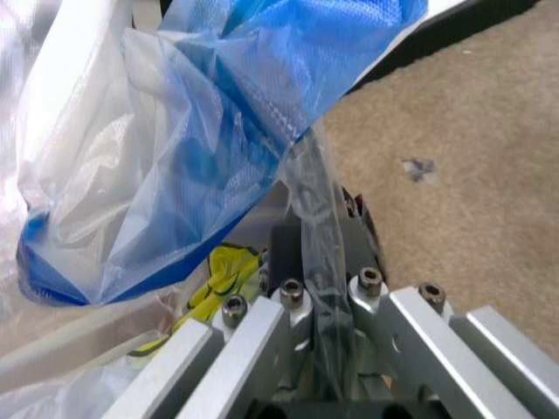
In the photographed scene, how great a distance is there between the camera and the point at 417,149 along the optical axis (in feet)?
1.357

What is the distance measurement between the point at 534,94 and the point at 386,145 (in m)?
0.198

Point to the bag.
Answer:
(218,131)

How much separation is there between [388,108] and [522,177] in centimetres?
19.1

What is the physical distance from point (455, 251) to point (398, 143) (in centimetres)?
14.5

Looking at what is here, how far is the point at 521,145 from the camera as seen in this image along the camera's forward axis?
36.6cm

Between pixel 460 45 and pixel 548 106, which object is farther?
pixel 460 45

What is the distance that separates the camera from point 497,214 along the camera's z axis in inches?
13.54

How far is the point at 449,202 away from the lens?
36.9 cm

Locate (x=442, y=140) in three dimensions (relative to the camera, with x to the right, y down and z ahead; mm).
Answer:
(238, -77, 405)

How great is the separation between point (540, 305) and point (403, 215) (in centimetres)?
15.4

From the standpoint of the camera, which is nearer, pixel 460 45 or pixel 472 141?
pixel 472 141

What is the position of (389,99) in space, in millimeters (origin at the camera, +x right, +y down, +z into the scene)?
(185, -139, 462)

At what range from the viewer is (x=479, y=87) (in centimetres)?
41.7

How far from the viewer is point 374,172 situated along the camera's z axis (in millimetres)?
424

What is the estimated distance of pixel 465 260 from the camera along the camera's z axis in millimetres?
336

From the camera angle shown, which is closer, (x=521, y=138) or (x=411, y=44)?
(x=521, y=138)

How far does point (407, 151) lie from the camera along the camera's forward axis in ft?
1.371
